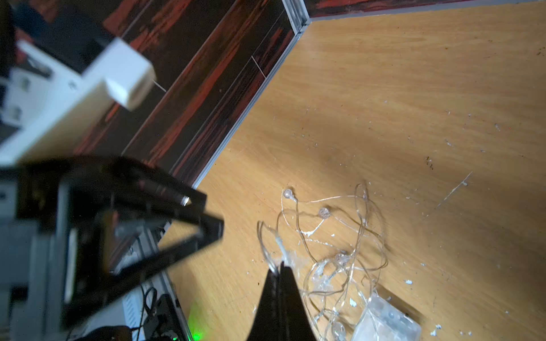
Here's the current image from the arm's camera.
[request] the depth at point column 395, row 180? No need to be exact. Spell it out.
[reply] Twenty-seven centimetres.
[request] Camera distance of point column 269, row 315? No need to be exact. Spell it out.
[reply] Seven centimetres.
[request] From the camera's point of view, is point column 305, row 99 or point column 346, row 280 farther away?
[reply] Point column 305, row 99.
